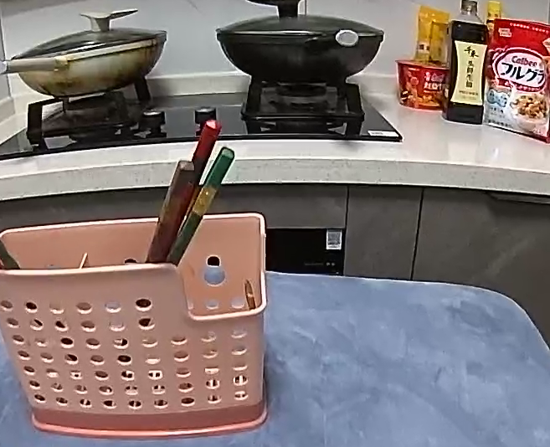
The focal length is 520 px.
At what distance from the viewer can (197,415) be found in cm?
35.1

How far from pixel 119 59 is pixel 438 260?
67.8 cm

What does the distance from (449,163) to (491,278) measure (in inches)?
9.43

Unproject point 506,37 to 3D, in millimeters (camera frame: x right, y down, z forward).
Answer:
(491, -423, 994)

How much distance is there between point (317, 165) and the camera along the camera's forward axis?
0.774m

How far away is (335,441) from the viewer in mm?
349

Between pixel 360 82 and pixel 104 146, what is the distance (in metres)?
0.705

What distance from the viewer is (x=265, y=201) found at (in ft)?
2.650

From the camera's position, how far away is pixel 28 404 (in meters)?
0.374

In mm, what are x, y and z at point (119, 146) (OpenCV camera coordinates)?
(-261, -137, 855)

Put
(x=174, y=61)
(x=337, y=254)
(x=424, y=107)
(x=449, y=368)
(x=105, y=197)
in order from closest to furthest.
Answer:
(x=449, y=368) < (x=105, y=197) < (x=337, y=254) < (x=424, y=107) < (x=174, y=61)

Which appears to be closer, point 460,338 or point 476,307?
point 460,338

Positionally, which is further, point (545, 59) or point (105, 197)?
point (545, 59)

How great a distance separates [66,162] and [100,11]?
24.32 inches

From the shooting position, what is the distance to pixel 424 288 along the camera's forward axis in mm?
547

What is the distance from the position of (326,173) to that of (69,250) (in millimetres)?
491

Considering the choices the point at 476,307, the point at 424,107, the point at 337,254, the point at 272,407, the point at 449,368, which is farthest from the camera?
the point at 424,107

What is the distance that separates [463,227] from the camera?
827mm

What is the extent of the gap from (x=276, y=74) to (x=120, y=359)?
73.0 centimetres

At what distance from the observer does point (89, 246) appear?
0.353 metres

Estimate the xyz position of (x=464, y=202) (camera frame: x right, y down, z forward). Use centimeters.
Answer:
(30.6, -4.3, 81.0)

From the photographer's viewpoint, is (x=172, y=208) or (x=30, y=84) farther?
(x=30, y=84)

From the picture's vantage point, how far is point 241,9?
122.6 centimetres
